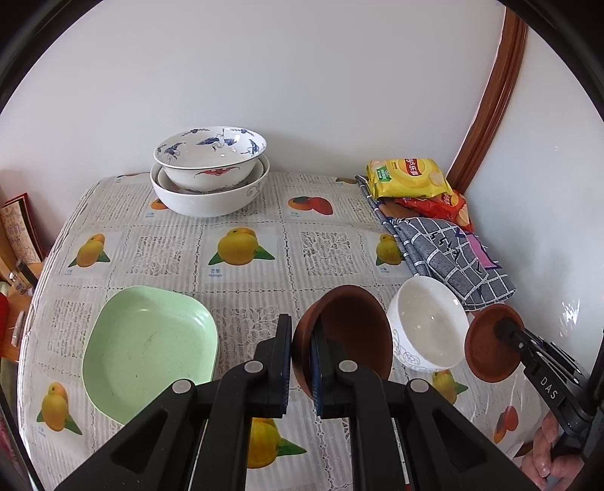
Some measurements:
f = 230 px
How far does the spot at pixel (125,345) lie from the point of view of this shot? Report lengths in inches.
7.3 inches.
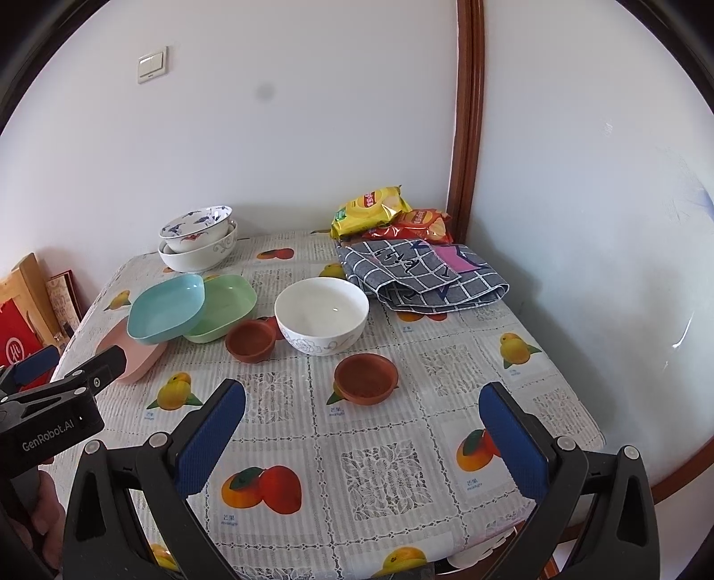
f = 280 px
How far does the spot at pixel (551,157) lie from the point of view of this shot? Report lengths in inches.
15.8 inches.
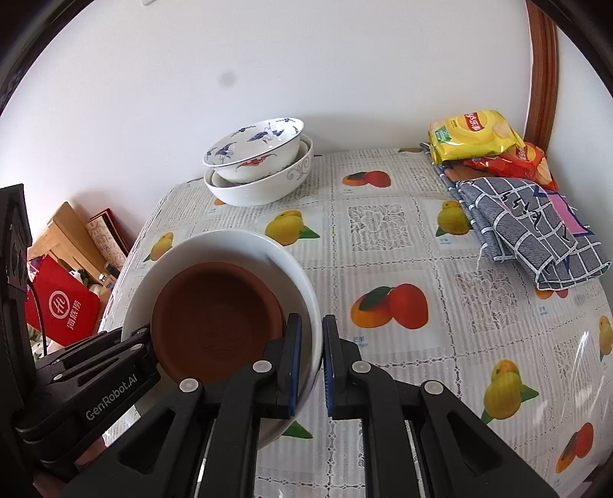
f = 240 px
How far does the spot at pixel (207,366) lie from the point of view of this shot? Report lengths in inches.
4.3 inches.
